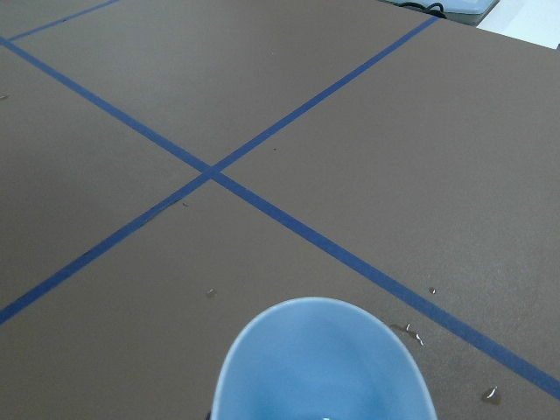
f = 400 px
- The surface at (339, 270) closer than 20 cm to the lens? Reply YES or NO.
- NO
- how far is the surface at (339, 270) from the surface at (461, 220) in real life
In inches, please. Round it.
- 4 in
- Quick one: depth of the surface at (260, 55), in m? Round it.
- 0.47 m
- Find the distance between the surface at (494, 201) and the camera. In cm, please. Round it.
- 30 cm
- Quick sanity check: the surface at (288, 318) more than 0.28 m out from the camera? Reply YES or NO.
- NO
